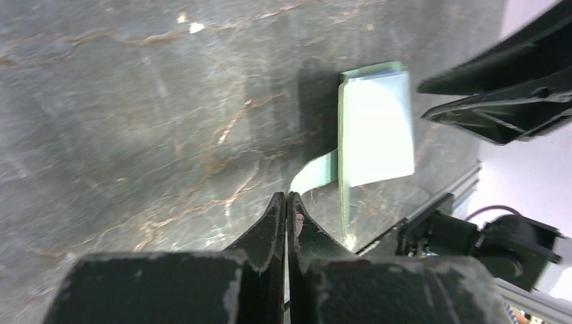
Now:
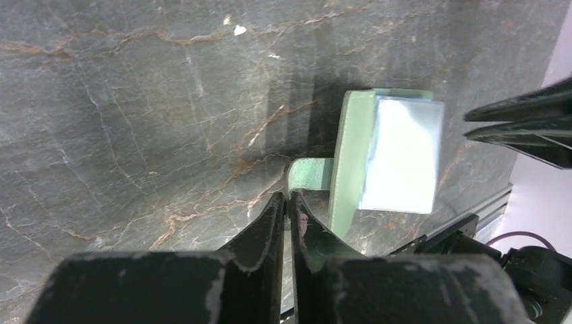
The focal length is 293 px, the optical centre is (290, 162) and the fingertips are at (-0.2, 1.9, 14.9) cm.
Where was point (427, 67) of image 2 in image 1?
[387, 53]
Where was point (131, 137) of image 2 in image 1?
[94, 144]
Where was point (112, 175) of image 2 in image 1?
[77, 186]
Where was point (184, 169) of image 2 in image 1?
[155, 173]
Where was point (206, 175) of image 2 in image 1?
[178, 177]
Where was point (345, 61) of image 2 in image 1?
[306, 52]
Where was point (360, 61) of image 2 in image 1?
[321, 51]
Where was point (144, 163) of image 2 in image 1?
[110, 170]
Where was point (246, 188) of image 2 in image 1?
[222, 187]
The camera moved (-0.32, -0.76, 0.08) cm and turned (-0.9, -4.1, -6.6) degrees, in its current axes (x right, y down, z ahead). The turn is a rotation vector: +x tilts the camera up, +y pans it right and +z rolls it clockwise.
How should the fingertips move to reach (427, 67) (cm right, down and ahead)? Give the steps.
Same point in image 1: (387, 53)
Lens distortion: small
Without the rotation = (387, 53) rotated by (0.9, 4.1, 6.6) degrees = (424, 58)
Parallax in y = 58 - 67 = -9 px, too small to triangulate
Depth ≈ 26.7 cm
Right of the camera ≈ 12.6 cm
Down from the camera ≈ -8.8 cm
From the fingertips = (right, down, depth) - fingertips = (12.6, -8.8, 26.7) - (-0.2, 1.9, 14.9) = (12.8, -10.7, 11.8) cm
Would the fingertips close on that exact spot? no
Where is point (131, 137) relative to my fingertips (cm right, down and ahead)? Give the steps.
Same point in image 1: (94, 144)
Lens distortion: small
Without the rotation = (94, 144) rotated by (0.9, 4.1, 6.6) degrees = (126, 120)
Parallax in y = 120 - 137 = -17 px
Pixels from centre = 120 - 162 = -42 px
Depth = (focal length * move down - pixels from centre * move ahead) / parallax = (293 * (-0.76) - (-42) * 0.08) / (-17) = (-222.68 - (-3.36)) / (-17) = -219.32 / (-17) = 12.9 cm
Right of the camera = (x - centre x) * depth / focal length = (131 - 290) * 12.9 / 293 = -7.0 cm
Down from the camera = (y - centre y) * depth / focal length = (137 - 162) * 12.9 / 293 = -1.1 cm
From the fingertips = (right, down, depth) - fingertips = (-7.0, -1.1, 12.9) - (-0.2, 1.9, 14.9) = (-6.8, -3.0, -2.0) cm
Would the fingertips close on that exact spot? no
